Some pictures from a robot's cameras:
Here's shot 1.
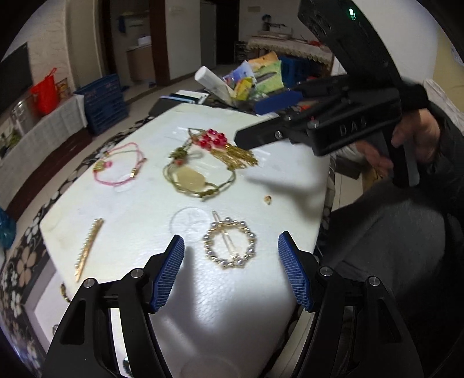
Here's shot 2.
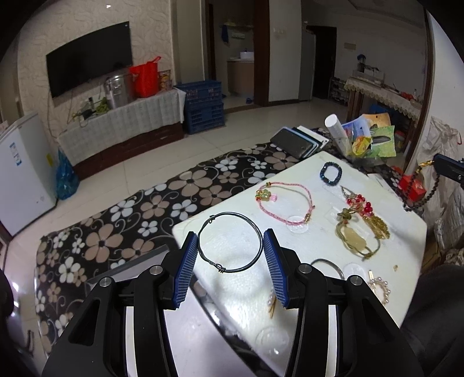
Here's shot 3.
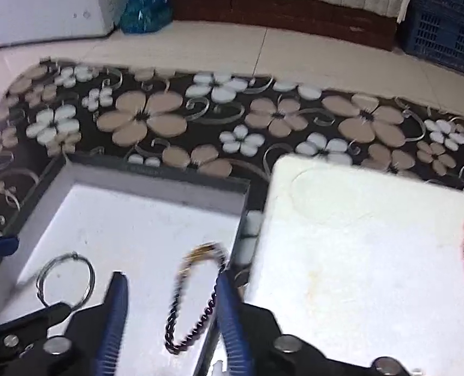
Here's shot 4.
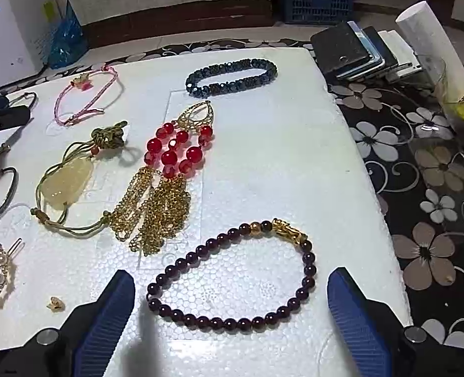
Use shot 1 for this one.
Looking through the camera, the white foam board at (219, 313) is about 3.9 inches away.
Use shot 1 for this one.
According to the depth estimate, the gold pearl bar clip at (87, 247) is 4.7 inches from the camera.
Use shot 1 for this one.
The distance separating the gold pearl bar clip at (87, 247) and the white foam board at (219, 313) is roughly 5.1 inches.
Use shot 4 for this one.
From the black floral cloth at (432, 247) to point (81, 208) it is 10.7 inches.
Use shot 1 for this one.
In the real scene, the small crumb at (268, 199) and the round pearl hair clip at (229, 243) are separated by 2.1 inches, point to point.
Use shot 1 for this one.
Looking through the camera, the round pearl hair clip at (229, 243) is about 5.2 inches away.
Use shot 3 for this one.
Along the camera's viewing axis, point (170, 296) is 8.8 inches out.
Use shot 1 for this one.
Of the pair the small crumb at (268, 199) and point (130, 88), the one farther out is point (130, 88).
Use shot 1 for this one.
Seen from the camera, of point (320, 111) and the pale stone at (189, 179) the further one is the pale stone at (189, 179).
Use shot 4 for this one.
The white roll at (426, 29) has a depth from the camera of 10.5 inches.
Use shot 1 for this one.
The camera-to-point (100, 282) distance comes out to 4.0 inches.
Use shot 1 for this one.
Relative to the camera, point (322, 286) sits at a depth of 2.6 inches.
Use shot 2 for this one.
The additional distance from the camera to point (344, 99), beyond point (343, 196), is 109.1 inches.
